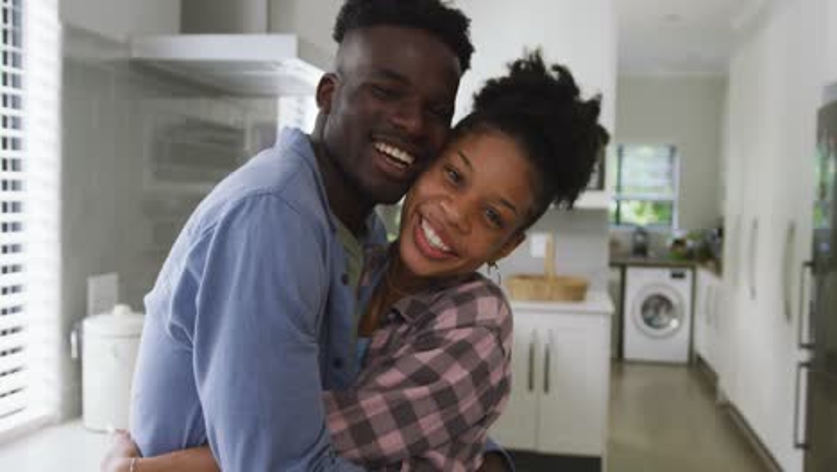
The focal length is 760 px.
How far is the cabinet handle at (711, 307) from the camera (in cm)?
617.2
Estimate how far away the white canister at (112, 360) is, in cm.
185.4
